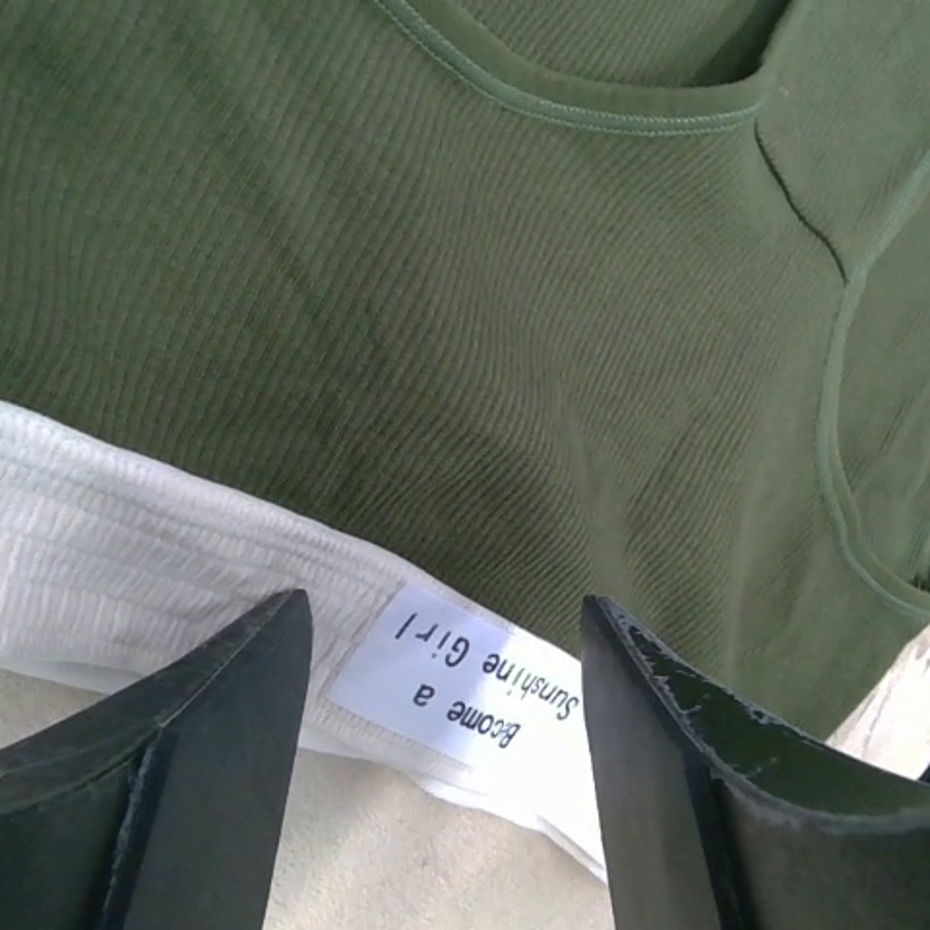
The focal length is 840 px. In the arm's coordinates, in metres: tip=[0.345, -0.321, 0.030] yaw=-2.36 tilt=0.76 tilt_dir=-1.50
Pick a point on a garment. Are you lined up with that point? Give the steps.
Garment: pixel (429, 281)
Where the gripper would land, going straight down: (406, 579)
Error right in the image ≈ 0.005 m
Error up in the image ≈ 0.055 m
Image right, in the arm's axes = (cos(yaw), sin(yaw)) = (cos(-2.36), sin(-2.36)) = (-0.710, -0.704)
Image up, in the arm's axes = (-sin(yaw), cos(yaw)) = (0.704, -0.710)
Move = error right * image right + error up * image up = 0.005 * (-0.710, -0.704) + 0.055 * (0.704, -0.710) = (0.035, -0.043) m
Target = tip + move = (0.345, -0.321) + (0.035, -0.043) = (0.380, -0.364) m
Distance to move = sqrt(0.035^2 + (-0.043)^2) = 0.055 m
Lined up (within 0.02 m)? 0.055 >= 0.02, so no
